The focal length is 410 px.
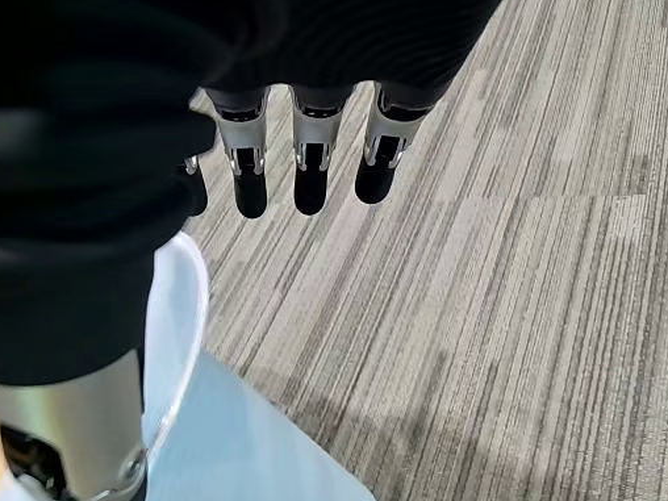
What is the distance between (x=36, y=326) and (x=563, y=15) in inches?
43.34

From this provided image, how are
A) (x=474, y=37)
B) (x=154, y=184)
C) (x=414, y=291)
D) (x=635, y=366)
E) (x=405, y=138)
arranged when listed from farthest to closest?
(x=414, y=291) → (x=635, y=366) → (x=405, y=138) → (x=474, y=37) → (x=154, y=184)

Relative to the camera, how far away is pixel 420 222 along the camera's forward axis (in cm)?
74.5

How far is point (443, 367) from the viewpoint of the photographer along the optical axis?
0.559 meters

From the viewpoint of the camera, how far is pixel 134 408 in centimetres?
7.6

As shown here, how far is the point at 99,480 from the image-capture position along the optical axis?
74mm

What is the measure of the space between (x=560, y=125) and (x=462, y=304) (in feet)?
1.196

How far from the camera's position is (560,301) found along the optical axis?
0.557m

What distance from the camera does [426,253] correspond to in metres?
0.699

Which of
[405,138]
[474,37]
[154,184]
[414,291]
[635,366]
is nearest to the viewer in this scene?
[154,184]

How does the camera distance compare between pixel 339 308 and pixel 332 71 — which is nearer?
pixel 332 71

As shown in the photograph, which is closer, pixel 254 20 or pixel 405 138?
pixel 254 20

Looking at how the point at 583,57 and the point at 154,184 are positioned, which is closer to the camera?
the point at 154,184

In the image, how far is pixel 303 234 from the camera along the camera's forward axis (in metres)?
0.850

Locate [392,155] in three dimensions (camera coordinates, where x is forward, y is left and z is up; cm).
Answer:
(17.2, -2.3, 3.7)

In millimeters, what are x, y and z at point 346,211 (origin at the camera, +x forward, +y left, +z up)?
(838, -23, 77)

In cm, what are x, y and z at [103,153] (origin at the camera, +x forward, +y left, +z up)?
(5.0, 2.9, 1.2)

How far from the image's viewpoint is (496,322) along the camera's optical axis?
22.50 inches

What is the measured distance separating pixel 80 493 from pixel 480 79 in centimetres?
97.9

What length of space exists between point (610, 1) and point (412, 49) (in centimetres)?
103.6

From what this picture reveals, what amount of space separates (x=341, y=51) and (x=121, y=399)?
77 mm

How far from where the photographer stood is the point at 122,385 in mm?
71

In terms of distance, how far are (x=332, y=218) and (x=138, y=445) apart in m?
0.768
